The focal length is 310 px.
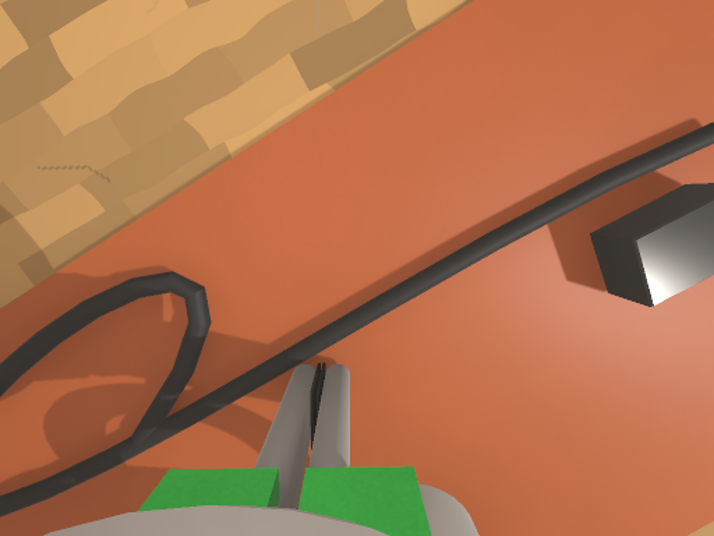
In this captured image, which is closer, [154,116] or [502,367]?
[154,116]

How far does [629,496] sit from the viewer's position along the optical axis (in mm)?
129

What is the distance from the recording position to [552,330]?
0.354 feet

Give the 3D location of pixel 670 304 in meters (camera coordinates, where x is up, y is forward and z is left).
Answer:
(-0.013, 0.110, -0.113)

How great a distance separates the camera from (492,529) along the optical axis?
0.413 feet

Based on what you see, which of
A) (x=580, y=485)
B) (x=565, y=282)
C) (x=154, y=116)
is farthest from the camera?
(x=580, y=485)

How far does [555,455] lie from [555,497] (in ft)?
0.069

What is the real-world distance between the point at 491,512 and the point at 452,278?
0.101m

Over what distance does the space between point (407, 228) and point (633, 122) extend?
0.077 m

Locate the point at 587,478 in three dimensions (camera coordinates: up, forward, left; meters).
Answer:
(-0.086, 0.125, -0.094)

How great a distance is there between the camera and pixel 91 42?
78 millimetres

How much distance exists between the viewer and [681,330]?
11.3 centimetres

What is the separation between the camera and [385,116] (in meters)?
0.087

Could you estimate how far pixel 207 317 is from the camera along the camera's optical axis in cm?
9.1

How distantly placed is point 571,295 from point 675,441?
3.37 inches

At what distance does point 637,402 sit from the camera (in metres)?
0.119
